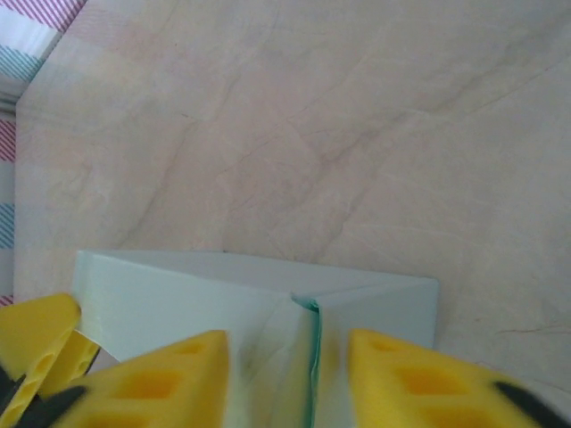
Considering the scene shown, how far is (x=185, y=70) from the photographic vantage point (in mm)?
309

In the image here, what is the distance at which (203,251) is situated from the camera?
274 millimetres

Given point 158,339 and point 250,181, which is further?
point 250,181

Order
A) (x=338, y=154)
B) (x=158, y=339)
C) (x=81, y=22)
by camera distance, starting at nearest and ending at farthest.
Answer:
(x=158, y=339) → (x=338, y=154) → (x=81, y=22)

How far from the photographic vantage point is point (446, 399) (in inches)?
2.32

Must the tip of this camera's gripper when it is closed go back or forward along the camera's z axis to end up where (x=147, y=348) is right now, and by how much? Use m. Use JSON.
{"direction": "forward", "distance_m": 0.037}

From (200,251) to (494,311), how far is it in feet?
0.661

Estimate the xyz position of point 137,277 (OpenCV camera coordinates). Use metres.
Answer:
(-0.058, 0.025, 0.142)

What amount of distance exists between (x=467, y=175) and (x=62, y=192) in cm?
50.2

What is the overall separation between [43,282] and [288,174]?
465 mm

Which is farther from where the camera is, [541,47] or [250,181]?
[250,181]

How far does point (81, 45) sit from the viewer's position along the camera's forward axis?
0.473 m

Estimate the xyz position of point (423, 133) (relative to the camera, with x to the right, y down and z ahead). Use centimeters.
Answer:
(7.0, -4.1, 17.2)

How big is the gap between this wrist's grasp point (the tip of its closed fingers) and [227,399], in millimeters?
21

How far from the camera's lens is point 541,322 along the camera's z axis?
13.8 centimetres

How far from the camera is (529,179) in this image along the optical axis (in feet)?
0.470

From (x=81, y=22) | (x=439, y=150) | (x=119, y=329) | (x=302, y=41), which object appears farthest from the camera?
(x=81, y=22)

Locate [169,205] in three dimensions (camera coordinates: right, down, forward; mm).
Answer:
(-98, -9, 309)

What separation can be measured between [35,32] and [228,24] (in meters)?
0.467

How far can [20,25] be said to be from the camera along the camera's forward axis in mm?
535

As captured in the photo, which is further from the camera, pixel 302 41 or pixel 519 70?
pixel 302 41

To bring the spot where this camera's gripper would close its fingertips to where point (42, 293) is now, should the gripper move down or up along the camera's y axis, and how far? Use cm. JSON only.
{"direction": "down", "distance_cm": 7.9}

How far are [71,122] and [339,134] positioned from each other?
1.405 feet

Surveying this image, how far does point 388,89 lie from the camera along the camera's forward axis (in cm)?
18.6

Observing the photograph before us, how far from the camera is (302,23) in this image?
227mm

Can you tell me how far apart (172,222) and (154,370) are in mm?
245

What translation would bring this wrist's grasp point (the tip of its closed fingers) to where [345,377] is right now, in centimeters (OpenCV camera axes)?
(1.6, 0.9, 0.2)
